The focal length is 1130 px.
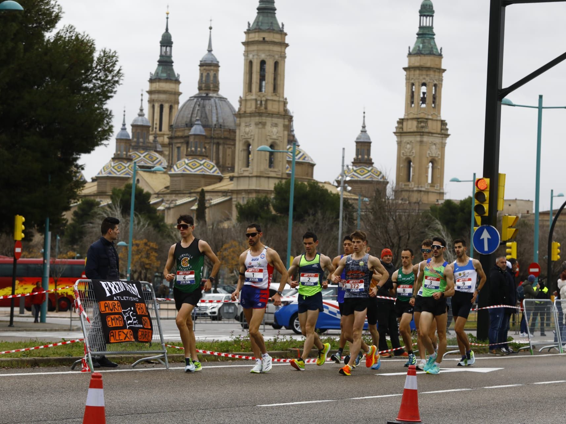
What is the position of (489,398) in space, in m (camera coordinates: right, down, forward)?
(2.24, 2.03, 12.21)

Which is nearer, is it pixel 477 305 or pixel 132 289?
pixel 132 289

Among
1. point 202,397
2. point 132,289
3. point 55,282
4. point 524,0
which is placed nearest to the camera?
point 202,397

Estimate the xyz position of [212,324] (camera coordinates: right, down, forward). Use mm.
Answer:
(-2121, 3391, 33818)

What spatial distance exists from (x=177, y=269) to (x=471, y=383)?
12.8 ft

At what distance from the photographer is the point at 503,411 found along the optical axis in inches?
438

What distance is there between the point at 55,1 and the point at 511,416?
955 inches

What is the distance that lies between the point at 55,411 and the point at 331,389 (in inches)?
145

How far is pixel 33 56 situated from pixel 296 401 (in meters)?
21.2

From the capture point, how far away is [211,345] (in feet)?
57.7

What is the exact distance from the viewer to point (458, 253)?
15853mm

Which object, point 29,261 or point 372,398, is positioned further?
point 29,261

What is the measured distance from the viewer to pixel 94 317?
525 inches

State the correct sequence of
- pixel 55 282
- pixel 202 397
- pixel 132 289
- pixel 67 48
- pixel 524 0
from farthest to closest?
pixel 55 282 → pixel 67 48 → pixel 524 0 → pixel 132 289 → pixel 202 397

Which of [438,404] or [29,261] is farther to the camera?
[29,261]

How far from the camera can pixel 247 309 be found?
14.0m

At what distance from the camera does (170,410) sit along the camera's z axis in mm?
10174

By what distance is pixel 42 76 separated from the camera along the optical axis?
30829 millimetres

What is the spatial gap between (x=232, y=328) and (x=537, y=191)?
43.6 feet

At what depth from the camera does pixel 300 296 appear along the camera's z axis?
14796 millimetres

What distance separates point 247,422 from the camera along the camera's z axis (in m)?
9.59

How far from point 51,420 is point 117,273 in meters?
5.08

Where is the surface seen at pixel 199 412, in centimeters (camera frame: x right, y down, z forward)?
(-75, 180, 1011)
